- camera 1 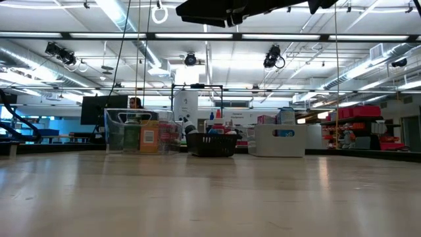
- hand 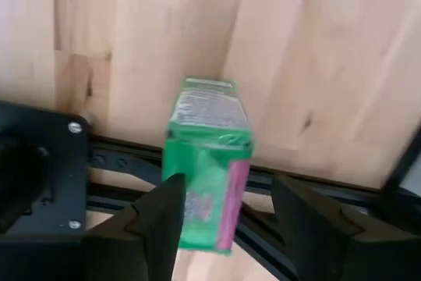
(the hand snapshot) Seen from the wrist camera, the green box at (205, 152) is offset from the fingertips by 1.1 cm to the left.
